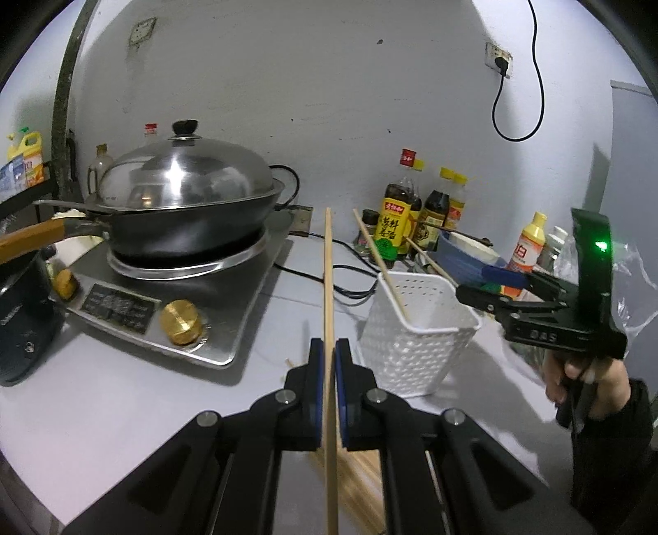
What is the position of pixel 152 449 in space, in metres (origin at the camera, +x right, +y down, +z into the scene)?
(-0.170, 0.165, 0.161)

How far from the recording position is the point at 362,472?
0.608 feet

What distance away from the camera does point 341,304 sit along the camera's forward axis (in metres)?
0.418

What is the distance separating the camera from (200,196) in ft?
0.818

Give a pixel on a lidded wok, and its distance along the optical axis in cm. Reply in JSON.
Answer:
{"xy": [185, 198], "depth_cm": 23.9}

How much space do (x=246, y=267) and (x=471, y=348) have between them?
0.373 metres

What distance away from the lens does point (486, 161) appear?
522mm

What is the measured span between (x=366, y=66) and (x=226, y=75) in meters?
0.336

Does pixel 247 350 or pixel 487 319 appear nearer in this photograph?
pixel 247 350

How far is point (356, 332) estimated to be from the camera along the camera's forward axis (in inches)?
14.34

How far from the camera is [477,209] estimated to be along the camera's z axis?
59.5 centimetres

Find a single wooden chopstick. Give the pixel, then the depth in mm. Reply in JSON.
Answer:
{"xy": [328, 268], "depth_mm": 166}

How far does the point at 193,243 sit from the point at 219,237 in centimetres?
3.4

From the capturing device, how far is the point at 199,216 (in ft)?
0.775

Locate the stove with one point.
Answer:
(173, 296)

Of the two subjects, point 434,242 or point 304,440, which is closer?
point 304,440

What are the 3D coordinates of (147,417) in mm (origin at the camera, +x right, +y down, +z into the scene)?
(-189, 145, 188)

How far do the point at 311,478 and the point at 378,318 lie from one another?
179mm

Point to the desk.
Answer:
(123, 412)

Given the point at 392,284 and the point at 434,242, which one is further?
the point at 434,242

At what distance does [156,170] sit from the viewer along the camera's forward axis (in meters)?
0.224
